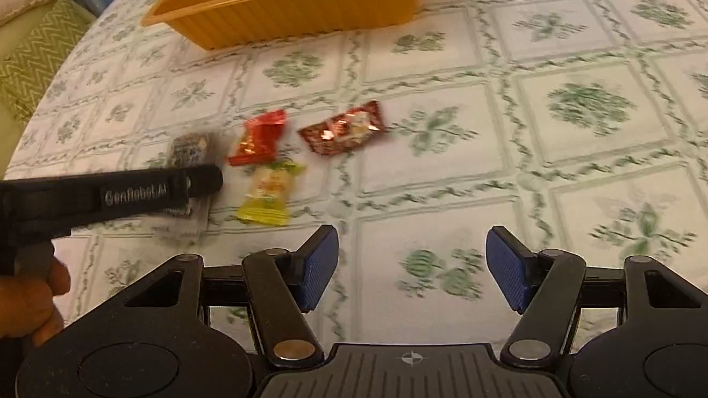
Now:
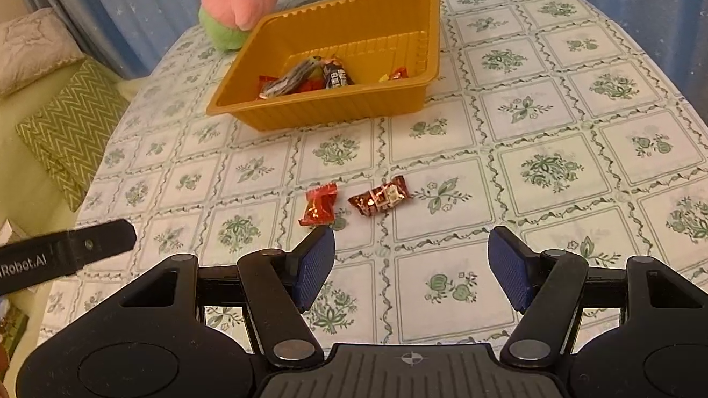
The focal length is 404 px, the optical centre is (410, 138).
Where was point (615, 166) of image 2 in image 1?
[677, 108]
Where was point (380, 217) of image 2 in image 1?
[341, 158]
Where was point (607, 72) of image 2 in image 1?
out of view
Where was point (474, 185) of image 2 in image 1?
[481, 118]
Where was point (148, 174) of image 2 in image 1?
[84, 107]
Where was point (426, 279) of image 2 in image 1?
[402, 256]
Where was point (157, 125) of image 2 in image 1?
[103, 52]
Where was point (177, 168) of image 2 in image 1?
[112, 97]
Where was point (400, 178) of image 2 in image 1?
[374, 104]
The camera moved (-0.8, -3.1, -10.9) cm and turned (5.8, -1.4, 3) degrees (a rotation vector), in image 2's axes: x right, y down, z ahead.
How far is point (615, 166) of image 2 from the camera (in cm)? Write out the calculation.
Same point in image 1: (677, 108)
Lens distortion: too large to triangulate
Depth by eye ~ 31.5 cm
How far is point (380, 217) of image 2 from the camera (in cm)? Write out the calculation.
Same point in image 1: (341, 158)
Lens distortion: small
Without the rotation = (341, 158) rotated by (-5.8, 1.4, -3) degrees = (353, 203)
Parallax in x = 353 - 380 = -27 px
Pixels from centre = 353 - 410 = -57 px
Depth = (focal length * move right - pixels from centre * move ahead) / parallax = (404 * (-0.8) - (-57) * (-10.9)) / (-27) = (-323.2 - 621.3) / (-27) = -944.5 / (-27) = 35.0 cm
